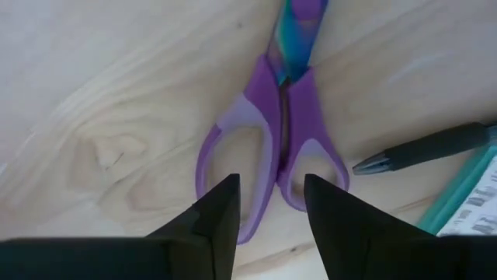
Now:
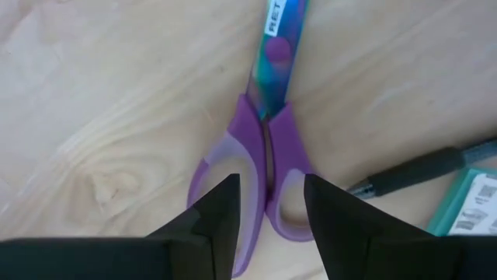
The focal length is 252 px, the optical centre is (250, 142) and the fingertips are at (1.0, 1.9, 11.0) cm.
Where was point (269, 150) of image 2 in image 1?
[286, 117]
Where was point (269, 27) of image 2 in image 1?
out of view
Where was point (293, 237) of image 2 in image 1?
[302, 208]
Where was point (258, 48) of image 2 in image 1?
[283, 4]
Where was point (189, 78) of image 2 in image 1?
[203, 35]
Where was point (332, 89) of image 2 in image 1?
[358, 53]
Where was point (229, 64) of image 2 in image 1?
[249, 20]
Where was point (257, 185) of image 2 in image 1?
[271, 153]
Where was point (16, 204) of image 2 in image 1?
[15, 164]
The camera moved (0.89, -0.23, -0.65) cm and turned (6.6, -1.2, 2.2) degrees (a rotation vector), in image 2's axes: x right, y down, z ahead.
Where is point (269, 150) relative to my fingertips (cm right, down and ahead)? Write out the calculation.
In image 1: (286, 117)
Lens distortion: small
Without the rotation = (286, 117) rotated by (-6.6, 1.2, -2.2) degrees = (291, 145)
Disparity in x = 291 - 269 = 22 px
Pixels from centre = 291 - 250 = 41 px
Depth = (focal length * move right - pixels from centre * move ahead) / disparity = (252 * 0.89 - 41 * (-0.65)) / 22 = (224.28 - (-26.65)) / 22 = 250.93 / 22 = 11.4 cm
Right of the camera = (x - centre x) * depth / focal length = (269 - 250) * 11.4 / 252 = 0.9 cm
Down from the camera = (y - centre y) * depth / focal length = (150 - 142) * 11.4 / 252 = 0.4 cm
Offset = (right, down, depth) - fingertips = (0.9, 0.4, 11.4) - (1.0, 1.9, 11.0) = (-0.1, -1.5, 0.4) cm
Between the fingers? maybe
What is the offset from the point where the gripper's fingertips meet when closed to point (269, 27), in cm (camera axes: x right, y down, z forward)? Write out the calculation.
In image 1: out of view, so can't triangulate
Depth by eye ~ 9.4 cm
Right of the camera = (x - centre x) * depth / focal length = (269 - 250) * 9.4 / 252 = 0.7 cm
Down from the camera = (y - centre y) * depth / focal length = (27 - 142) * 9.4 / 252 = -4.3 cm
Offset = (right, down, depth) - fingertips = (0.7, -4.3, 9.4) - (1.0, 1.9, 11.0) = (-0.3, -6.2, -1.6) cm
Between the fingers? no
